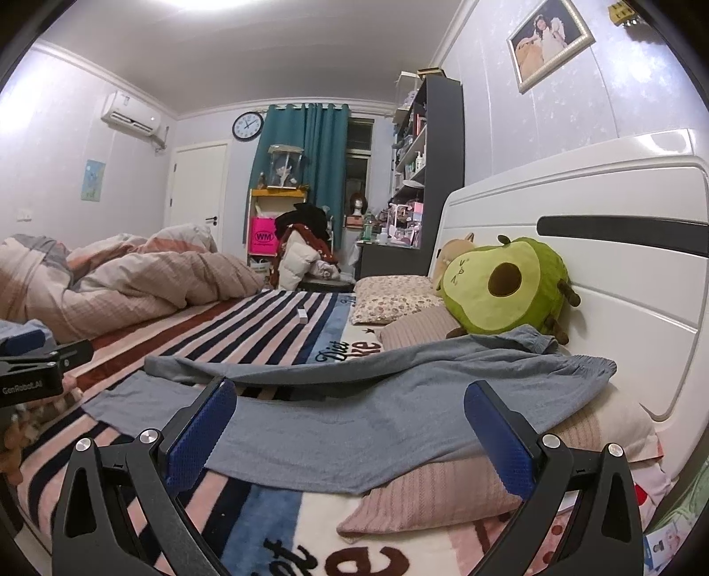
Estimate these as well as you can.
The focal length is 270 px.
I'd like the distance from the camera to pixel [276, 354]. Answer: I'd say 68.2 cm.
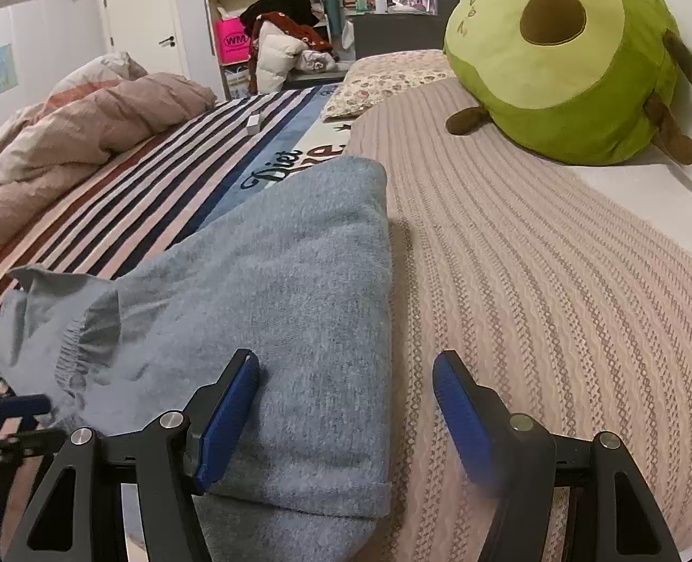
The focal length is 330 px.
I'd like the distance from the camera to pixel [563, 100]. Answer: I'd say 22.5 cm.
